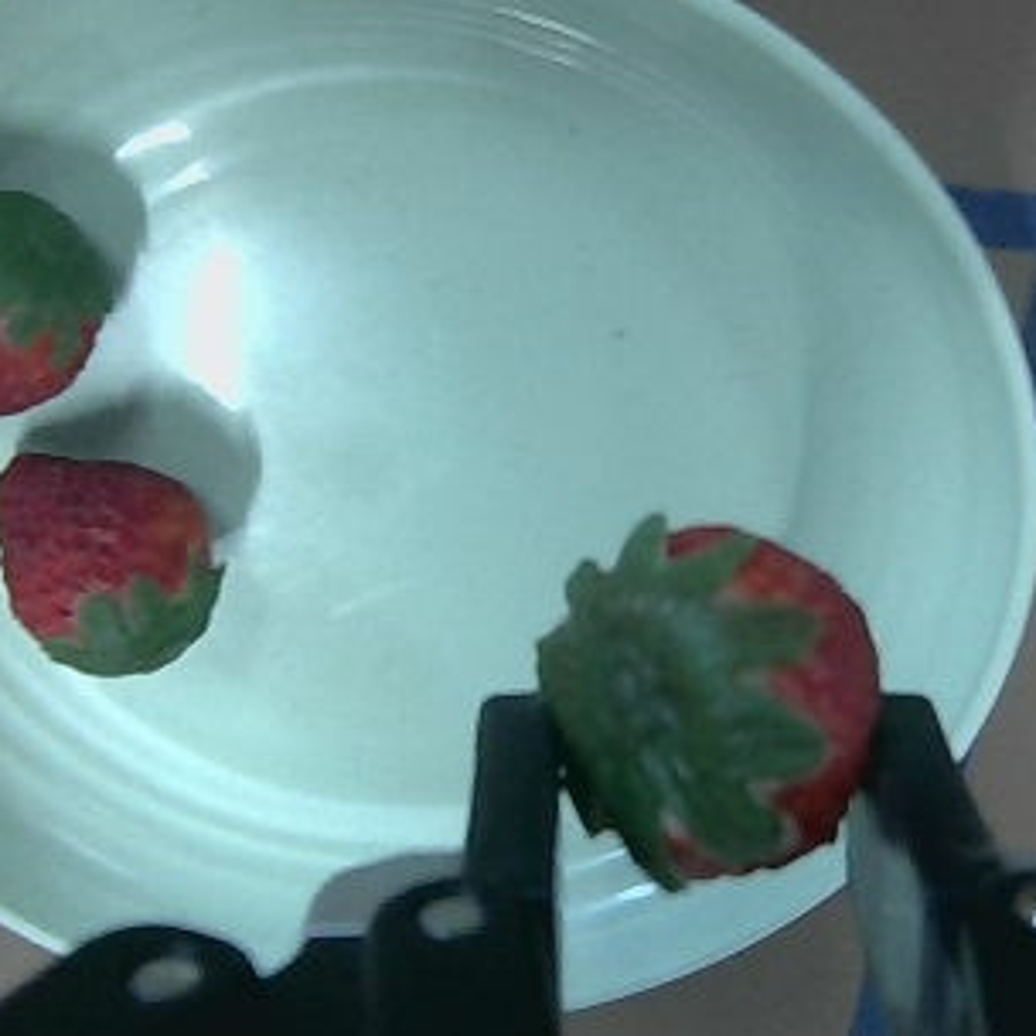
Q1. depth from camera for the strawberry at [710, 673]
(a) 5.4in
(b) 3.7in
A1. a

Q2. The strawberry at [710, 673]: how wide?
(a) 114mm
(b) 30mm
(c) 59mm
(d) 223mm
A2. b

